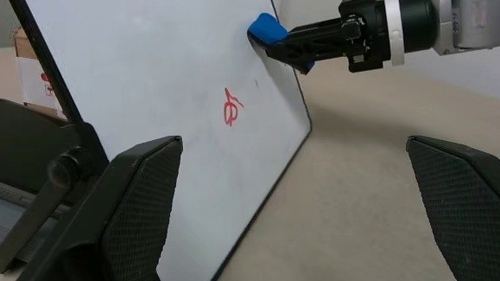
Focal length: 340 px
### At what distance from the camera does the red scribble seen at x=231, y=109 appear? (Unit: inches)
9.9

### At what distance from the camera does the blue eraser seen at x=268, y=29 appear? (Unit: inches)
11.7

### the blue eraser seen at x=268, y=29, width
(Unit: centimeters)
2.7

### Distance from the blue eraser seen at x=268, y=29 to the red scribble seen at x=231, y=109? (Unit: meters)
0.089

